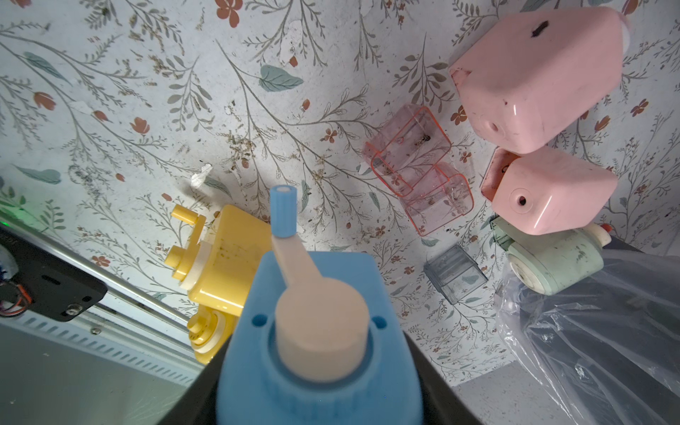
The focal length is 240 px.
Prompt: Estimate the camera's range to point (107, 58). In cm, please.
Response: About 15.8 cm.

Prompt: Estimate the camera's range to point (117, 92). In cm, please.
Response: About 16.9 cm.

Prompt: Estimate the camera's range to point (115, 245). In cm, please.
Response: About 23.5 cm.

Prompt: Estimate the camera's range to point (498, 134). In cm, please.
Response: About 16.7 cm.

